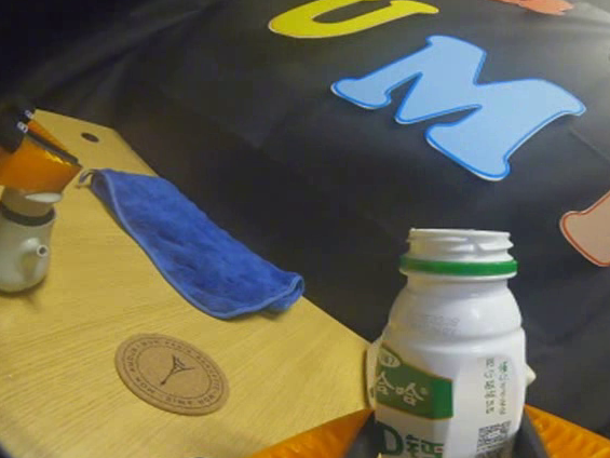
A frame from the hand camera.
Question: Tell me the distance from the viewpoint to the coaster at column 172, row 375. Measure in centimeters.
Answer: I'd estimate 24.1 centimeters.

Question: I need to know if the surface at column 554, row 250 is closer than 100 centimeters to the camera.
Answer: yes

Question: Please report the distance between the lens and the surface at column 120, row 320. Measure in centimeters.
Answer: That's 26.7 centimeters.

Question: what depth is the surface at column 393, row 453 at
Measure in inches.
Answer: Somewhere near 4.1 inches.

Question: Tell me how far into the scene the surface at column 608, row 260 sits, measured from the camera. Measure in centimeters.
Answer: Estimated at 40.6 centimeters.

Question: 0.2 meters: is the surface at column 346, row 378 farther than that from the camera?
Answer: yes

